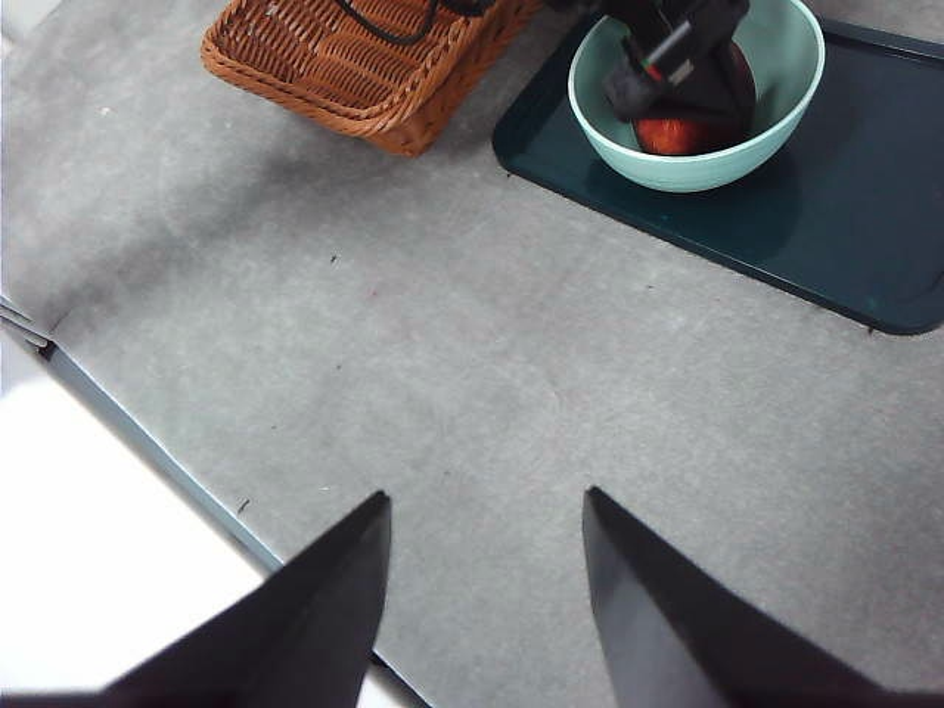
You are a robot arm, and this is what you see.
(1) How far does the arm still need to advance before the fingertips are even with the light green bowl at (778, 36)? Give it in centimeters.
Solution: The light green bowl at (778, 36): 26.8 cm.
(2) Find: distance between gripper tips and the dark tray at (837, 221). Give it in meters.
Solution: The fingertips are 0.288 m from the dark tray at (837, 221).
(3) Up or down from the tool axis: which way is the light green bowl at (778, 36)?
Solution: For pointing at the light green bowl at (778, 36), the required vertical shift in the tool frame is up.
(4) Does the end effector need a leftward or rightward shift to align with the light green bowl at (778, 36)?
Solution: The light green bowl at (778, 36)? right.
